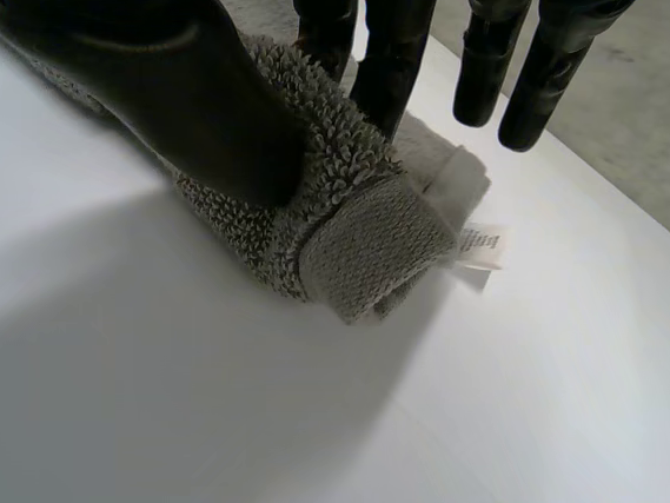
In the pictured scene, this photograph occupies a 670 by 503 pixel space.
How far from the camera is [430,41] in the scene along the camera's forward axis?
56.6cm

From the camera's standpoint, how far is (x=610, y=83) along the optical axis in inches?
20.81

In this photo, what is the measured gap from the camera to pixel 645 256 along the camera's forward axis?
0.421 m

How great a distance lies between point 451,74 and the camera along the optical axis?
0.490 m

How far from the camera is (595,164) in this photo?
565 mm

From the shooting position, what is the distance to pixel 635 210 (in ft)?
1.716
